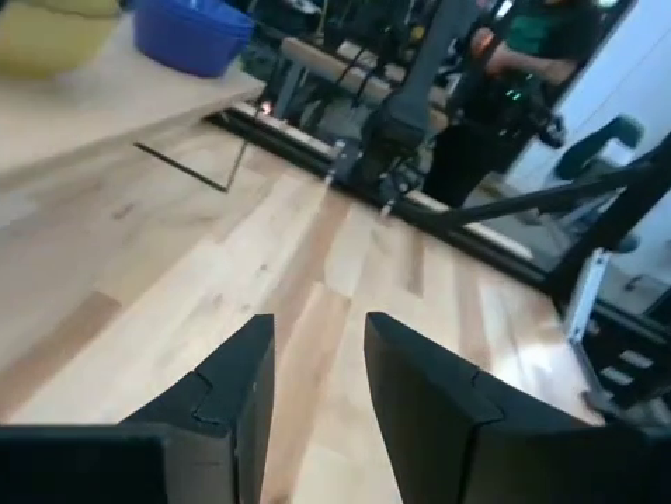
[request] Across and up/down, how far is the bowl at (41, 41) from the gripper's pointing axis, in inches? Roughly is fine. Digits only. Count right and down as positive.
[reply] -6, -3
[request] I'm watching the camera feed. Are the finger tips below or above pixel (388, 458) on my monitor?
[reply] above
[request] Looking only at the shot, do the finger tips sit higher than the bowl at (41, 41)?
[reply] no
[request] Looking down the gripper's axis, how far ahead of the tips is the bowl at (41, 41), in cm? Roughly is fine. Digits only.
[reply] 18
